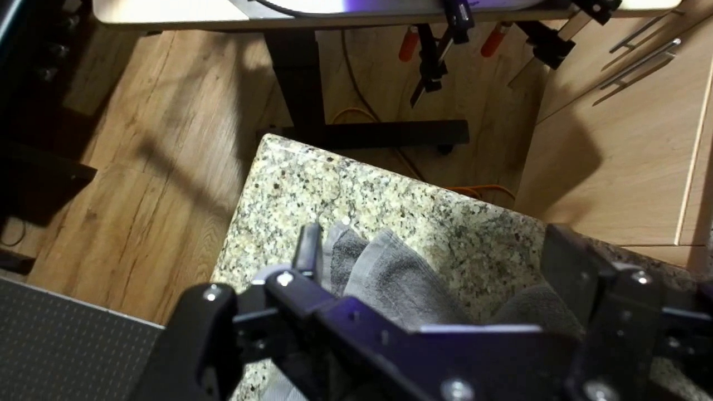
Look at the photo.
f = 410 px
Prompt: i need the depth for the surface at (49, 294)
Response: Roughly 1.244 m.

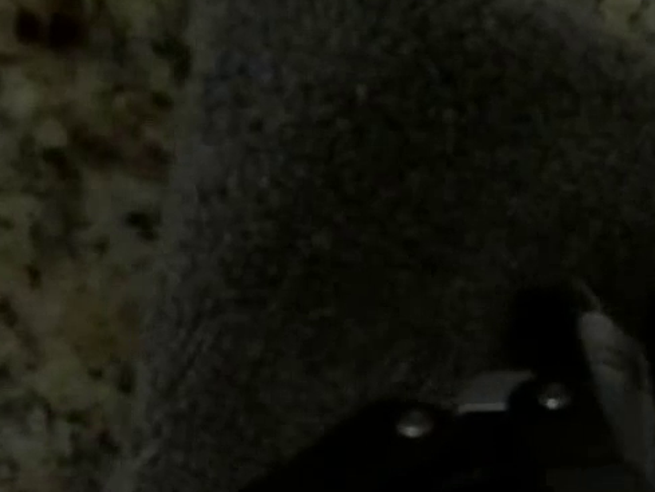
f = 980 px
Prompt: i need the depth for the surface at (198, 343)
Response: Roughly 0.161 m.

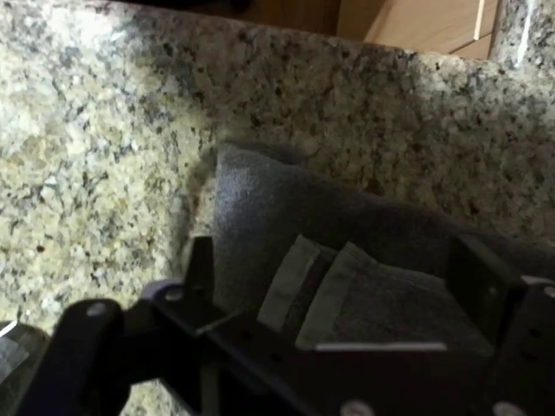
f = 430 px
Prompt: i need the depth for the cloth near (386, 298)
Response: Roughly 0.305 m.

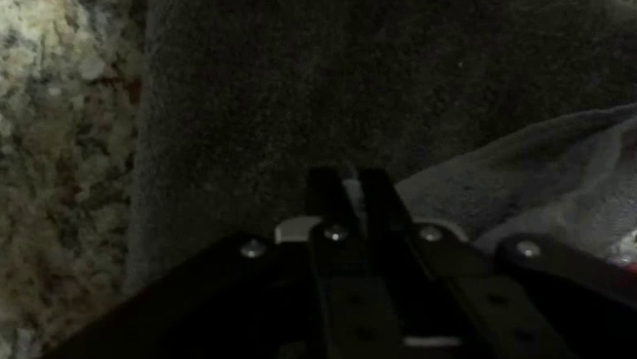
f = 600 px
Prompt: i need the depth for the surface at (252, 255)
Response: Roughly 0.119 m.

